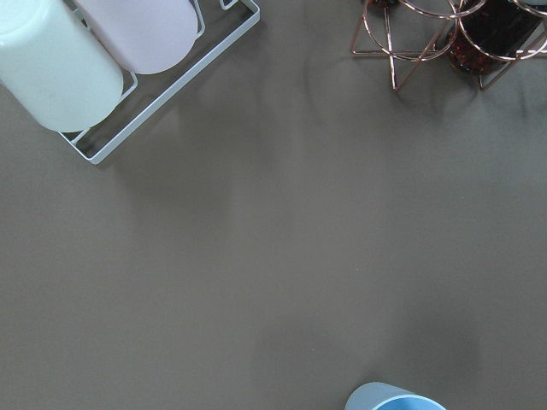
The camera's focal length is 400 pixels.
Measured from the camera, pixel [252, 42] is 16.0 in away.
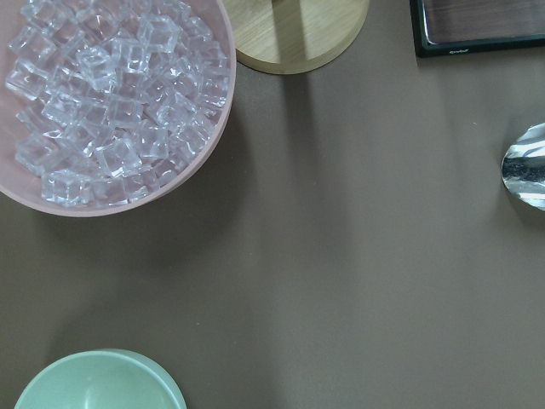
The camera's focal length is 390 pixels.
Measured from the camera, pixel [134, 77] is 12.3 in away.
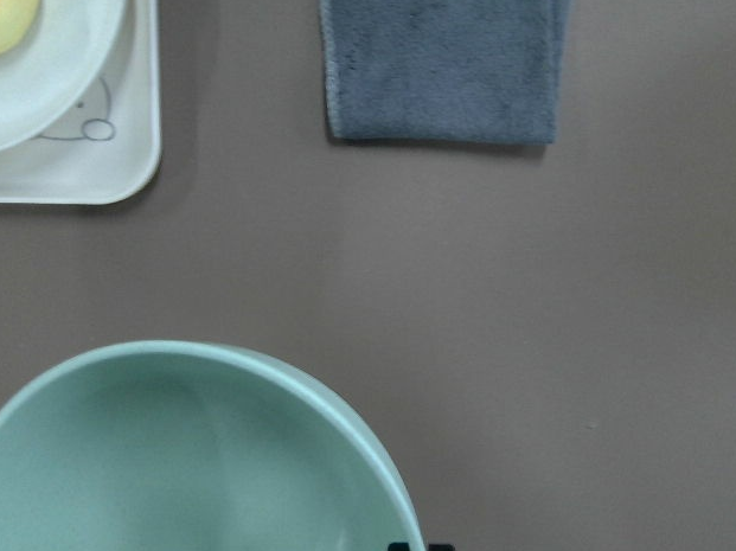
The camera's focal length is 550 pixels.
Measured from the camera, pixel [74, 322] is 12.5 in away.
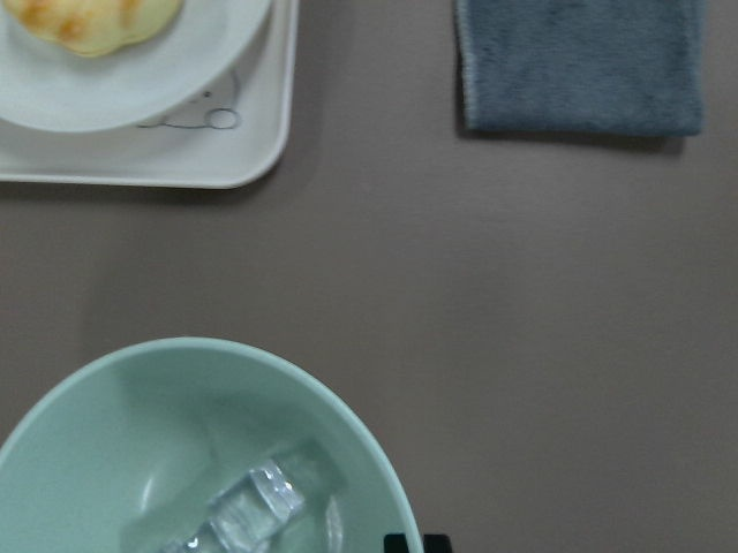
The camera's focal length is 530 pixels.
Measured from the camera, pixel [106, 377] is 6.9 in away.
